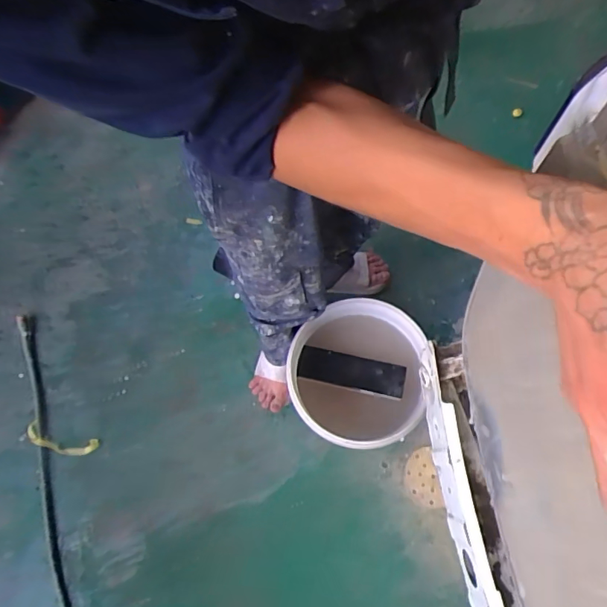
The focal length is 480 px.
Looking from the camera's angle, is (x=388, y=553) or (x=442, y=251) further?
(x=442, y=251)

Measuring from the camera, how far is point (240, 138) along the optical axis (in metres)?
0.307

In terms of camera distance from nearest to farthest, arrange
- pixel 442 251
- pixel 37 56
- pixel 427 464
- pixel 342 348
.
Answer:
1. pixel 37 56
2. pixel 342 348
3. pixel 427 464
4. pixel 442 251

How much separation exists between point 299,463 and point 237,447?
0.161 meters

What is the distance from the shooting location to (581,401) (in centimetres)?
22.2

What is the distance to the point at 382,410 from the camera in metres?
1.047

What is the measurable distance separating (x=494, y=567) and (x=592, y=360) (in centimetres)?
59.7

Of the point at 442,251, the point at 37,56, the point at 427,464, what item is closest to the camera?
the point at 37,56

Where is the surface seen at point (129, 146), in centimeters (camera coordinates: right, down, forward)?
(-55.6, -50.4, 154.6)

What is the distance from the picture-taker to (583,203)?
21.2cm

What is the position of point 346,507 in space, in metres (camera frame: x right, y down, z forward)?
(0.105, 0.497, 1.178)

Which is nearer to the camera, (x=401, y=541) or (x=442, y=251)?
(x=401, y=541)

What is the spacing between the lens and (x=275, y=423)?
1.216 meters

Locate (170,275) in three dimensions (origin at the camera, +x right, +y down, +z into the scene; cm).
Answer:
(-38.1, -8.1, 138.5)

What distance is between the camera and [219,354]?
1289 millimetres

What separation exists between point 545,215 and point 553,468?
0.591ft

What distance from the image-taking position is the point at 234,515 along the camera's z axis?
113.4cm

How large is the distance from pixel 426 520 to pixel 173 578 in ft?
1.976

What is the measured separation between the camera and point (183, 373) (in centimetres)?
126.3

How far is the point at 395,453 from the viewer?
3.981 feet

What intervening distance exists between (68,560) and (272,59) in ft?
4.004

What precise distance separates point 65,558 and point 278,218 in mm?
1009

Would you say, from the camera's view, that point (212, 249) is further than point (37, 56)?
Yes
